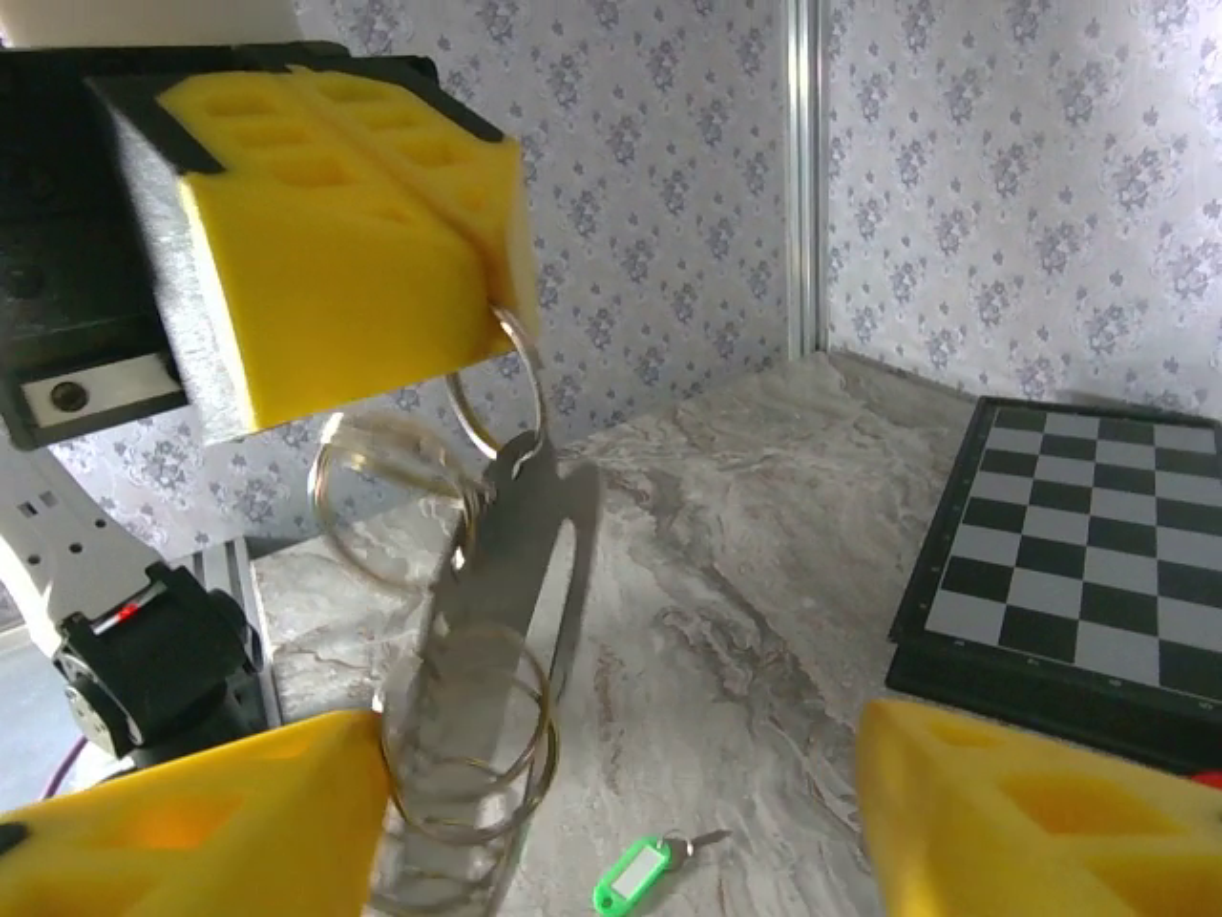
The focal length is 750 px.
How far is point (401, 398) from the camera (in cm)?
77.1
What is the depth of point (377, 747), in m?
0.09
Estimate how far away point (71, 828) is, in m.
0.07
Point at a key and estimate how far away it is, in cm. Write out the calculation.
Location: (642, 881)
Opposite edges: (636, 841), (665, 876)
Size in pixels = sqrt((665 - 636)**2 + (876 - 841)**2) = 45 px
Physical size ~ 2.4 cm
Depth = focal length * physical size / size in pixels = 750 * 2.4 / 45 = 40.0 cm
